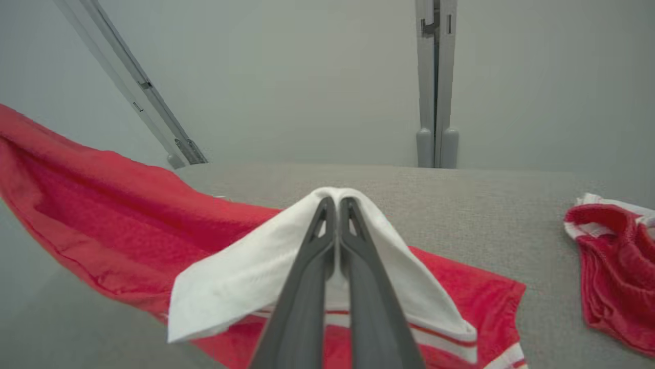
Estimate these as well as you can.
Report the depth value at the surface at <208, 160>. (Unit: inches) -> 45.1
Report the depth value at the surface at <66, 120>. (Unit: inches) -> 27.6
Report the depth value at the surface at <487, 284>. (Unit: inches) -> 8.7
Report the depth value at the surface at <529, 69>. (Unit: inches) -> 20.4
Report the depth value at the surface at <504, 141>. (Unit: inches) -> 24.8
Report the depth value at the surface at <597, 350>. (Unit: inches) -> 7.0
